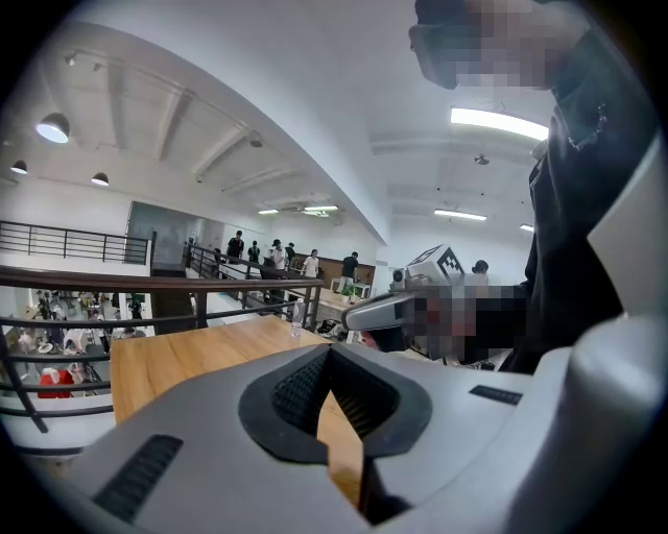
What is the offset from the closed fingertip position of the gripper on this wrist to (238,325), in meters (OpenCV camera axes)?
(-0.520, 0.239, 0.637)

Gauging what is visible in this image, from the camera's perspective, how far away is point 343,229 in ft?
15.589

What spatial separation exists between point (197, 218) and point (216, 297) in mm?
3331

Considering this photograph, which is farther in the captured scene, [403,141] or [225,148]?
[225,148]

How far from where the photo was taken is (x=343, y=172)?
1584mm

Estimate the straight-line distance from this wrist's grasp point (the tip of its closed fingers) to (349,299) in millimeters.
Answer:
1722

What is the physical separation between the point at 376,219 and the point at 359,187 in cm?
97.7

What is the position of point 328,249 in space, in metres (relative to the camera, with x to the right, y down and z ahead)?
(-0.191, -0.679, 4.923)

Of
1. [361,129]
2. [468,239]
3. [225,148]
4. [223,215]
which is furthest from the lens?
[223,215]

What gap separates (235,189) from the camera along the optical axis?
4.065 m

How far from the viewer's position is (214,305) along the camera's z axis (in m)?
2.261

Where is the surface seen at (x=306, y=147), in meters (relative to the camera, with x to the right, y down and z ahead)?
(-0.218, -0.968, 1.040)

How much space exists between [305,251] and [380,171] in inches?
133.11

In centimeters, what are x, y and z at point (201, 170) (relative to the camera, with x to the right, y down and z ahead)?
(-353.0, -270.1, 305.8)

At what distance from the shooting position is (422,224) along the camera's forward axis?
384.6 cm

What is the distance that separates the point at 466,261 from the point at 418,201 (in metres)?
1.954

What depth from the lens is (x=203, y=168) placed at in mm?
2979

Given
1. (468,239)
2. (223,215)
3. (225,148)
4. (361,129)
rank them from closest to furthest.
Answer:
(361,129), (225,148), (468,239), (223,215)

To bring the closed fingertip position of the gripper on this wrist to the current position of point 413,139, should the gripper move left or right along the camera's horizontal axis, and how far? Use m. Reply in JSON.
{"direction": "right", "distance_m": 1.119}

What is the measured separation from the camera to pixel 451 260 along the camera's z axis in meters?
0.195

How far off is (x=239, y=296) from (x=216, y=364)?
8.748 ft

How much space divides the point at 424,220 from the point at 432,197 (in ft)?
2.952

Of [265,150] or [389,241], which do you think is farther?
[389,241]

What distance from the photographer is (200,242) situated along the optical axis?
4.165 metres

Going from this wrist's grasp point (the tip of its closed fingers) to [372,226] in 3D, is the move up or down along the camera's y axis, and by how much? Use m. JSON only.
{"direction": "up", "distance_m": 0.863}

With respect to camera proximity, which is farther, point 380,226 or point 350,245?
point 350,245

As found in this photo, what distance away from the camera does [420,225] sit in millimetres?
3867
